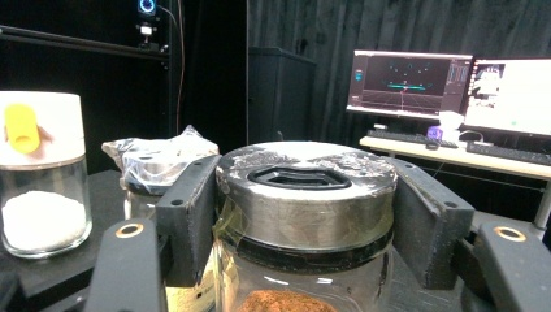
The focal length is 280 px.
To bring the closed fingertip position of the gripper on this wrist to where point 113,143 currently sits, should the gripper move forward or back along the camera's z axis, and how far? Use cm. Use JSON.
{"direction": "forward", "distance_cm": 4.8}

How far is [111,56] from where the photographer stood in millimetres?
1158

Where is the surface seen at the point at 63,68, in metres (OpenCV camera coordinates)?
(-0.768, -0.323, 1.016)

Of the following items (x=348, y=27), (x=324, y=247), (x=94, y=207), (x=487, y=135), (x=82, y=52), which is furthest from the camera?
(x=348, y=27)

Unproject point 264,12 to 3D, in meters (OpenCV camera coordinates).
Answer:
(-0.075, -1.108, 2.151)

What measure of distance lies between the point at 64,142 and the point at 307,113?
1870 mm

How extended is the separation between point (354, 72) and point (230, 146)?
844 millimetres

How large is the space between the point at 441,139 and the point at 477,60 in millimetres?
430

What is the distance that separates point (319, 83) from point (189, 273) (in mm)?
2073

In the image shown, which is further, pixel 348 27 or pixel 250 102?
pixel 348 27

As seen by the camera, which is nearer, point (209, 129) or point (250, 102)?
point (209, 129)

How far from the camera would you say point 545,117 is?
1289mm

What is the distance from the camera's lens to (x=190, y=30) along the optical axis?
1.365m

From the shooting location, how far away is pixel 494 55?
1530 millimetres

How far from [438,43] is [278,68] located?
981 millimetres

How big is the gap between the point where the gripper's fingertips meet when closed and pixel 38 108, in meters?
0.187

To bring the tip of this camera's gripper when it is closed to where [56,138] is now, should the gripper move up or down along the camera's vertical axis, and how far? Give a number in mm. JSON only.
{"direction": "up", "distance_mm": 22}

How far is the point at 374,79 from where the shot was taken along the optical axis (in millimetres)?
1609

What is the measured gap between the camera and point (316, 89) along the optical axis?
205.2 cm

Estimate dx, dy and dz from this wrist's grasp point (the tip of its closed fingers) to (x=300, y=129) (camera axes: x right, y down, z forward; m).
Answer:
(0.172, -0.197, 1.820)

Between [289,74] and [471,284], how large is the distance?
1.602m

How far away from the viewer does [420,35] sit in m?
1.682

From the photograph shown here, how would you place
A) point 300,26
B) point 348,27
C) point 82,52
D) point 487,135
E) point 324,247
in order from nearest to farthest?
point 324,247, point 82,52, point 487,135, point 348,27, point 300,26

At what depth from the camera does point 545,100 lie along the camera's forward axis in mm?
1279

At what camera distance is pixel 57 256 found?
23.0cm

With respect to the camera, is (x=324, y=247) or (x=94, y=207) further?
(x=94, y=207)

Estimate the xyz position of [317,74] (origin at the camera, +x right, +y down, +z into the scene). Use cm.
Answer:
(31.4, -59.4, 203.7)
